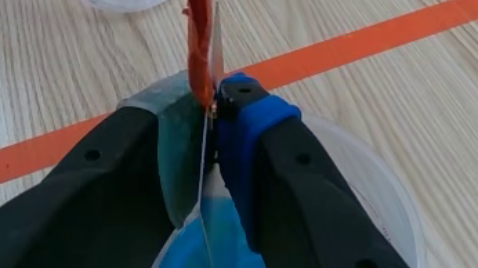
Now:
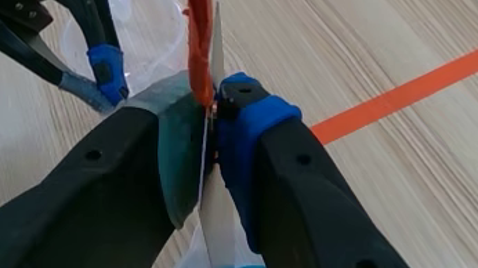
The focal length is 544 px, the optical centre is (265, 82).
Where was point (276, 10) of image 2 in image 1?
out of view
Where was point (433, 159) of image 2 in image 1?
out of view
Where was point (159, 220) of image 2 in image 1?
on the gripper
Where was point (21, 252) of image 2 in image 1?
on the gripper
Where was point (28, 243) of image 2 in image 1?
on the gripper
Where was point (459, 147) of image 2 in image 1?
out of view
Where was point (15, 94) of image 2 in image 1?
out of view
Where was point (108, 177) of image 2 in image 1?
on the gripper
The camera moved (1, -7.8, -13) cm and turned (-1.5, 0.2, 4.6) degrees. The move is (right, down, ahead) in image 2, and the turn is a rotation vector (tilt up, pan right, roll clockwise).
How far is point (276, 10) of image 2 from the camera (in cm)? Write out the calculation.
In image 1: out of view, so can't triangulate
Depth by eye ≈ 51.9 cm
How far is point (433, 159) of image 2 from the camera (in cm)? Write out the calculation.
In image 1: out of view, so can't triangulate
Depth by eye ≈ 42.0 cm
